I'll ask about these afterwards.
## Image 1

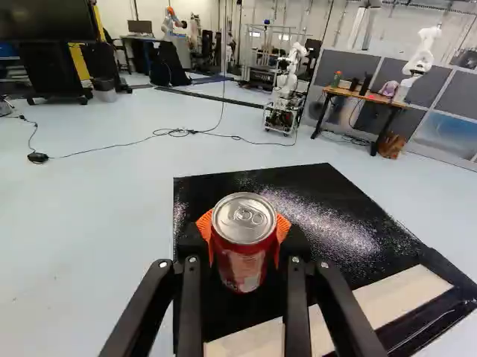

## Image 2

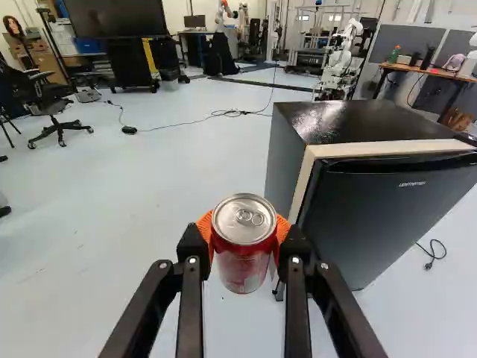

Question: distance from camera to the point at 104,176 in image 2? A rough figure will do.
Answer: 5 feet

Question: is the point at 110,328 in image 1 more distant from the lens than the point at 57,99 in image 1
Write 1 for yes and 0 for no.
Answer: 0

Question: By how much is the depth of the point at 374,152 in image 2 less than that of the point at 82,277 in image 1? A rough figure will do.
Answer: 2 feet

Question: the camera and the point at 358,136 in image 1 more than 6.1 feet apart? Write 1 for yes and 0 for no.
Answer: 1

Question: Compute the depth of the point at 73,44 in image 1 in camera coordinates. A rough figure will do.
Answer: 10 feet

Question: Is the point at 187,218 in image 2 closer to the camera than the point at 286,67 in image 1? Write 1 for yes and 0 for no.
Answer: 1

